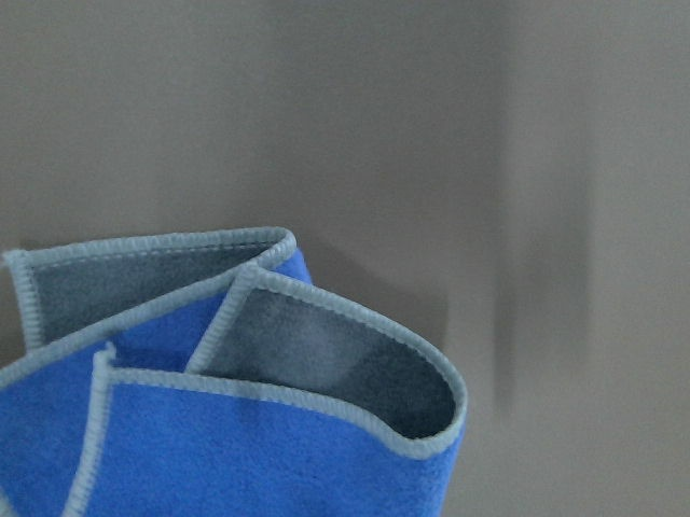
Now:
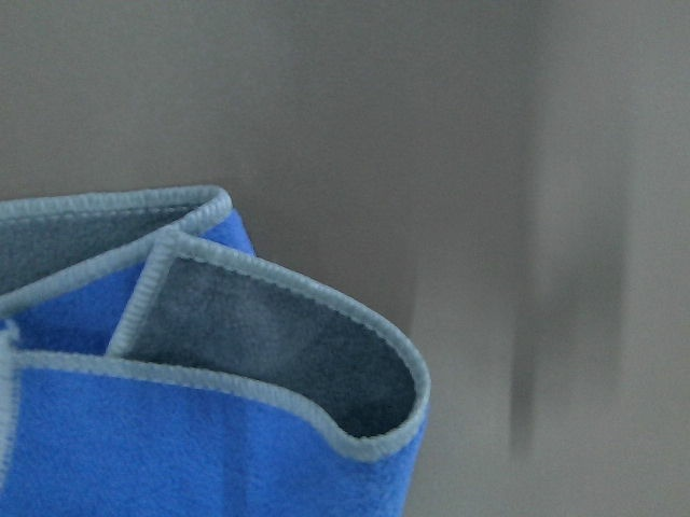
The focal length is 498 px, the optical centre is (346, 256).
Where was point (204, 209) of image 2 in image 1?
[276, 248]
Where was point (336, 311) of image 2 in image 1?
[383, 334]
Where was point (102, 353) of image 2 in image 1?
[182, 370]
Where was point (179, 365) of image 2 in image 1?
[247, 380]
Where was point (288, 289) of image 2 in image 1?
[343, 314]
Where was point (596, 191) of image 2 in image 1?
[598, 230]
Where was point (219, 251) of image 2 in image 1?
[289, 283]
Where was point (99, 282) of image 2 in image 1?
[183, 309]
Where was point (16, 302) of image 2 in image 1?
[112, 326]
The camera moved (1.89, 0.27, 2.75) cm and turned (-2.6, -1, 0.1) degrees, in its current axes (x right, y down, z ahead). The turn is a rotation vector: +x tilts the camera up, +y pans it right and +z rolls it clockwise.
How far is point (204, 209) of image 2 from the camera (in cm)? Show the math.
Match in image 1: (276, 248)
Lens distortion: small
With the camera's turn undone = (276, 248) rotated by (2.6, 1, -0.1) degrees = (285, 226)
Shift in x = 285 − 204 = 81 px
Pixels from centre = 285 − 346 = -61 px
Depth = (focal length × move right − pixels from centre × move ahead) ÷ shift = (498 × 1.89 − (-61) × 2.75) ÷ 81 = (941.22 − (-167.75)) ÷ 81 = 1108.97 ÷ 81 = 13.7 cm
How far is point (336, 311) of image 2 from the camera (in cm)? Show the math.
Match in image 1: (383, 334)
Lens distortion: small
With the camera's turn undone = (383, 334) rotated by (2.6, 1, -0.1) degrees = (392, 311)
Shift in x = 392 − 336 = 56 px
Pixels from centre = 392 − 346 = 46 px
Depth = (focal length × move right − pixels from centre × move ahead) ÷ shift = (498 × 1.89 − 46 × 2.75) ÷ 56 = (941.22 − 126.5) ÷ 56 = 814.72 ÷ 56 = 14.5 cm
